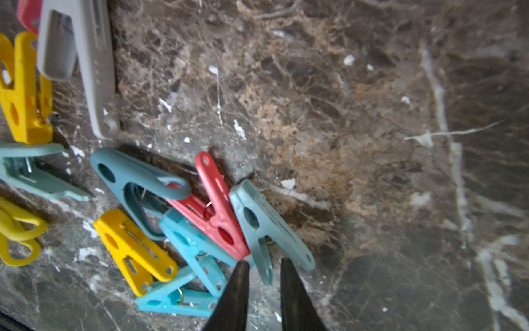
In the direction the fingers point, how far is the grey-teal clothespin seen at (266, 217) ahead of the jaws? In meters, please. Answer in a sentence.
For the fingertips to be even with the grey-teal clothespin seen at (266, 217), the arm must advance 0.008 meters.
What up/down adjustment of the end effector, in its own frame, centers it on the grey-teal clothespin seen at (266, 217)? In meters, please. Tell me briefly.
Shift 0.026 meters up.
